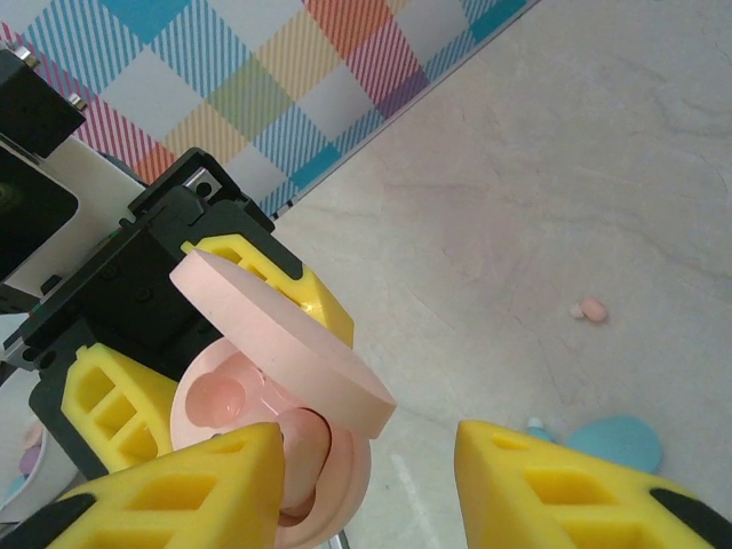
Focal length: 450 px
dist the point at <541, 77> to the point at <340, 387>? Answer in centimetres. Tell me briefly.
Best guess: 54 centimeters.
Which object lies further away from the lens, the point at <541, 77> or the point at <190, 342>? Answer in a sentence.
The point at <541, 77> is the more distant one.
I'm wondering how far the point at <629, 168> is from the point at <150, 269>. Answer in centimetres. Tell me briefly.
41 centimeters or so.
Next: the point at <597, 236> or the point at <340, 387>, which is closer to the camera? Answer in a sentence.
The point at <340, 387> sits closer.
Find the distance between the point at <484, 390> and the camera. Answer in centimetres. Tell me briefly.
38 centimeters.
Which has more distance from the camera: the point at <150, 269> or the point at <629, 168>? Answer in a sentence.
It's the point at <629, 168>.
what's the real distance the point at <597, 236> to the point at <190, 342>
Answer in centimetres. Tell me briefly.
approx 35 centimeters
